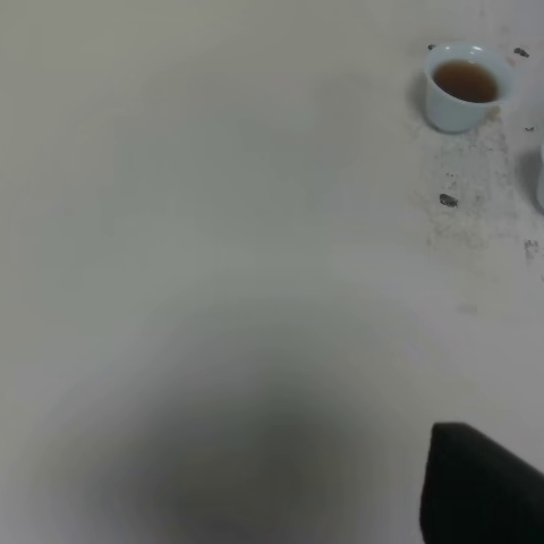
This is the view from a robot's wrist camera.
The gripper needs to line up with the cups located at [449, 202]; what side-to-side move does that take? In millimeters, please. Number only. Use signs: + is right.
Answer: +160
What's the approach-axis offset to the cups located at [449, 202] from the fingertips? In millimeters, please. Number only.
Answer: 318
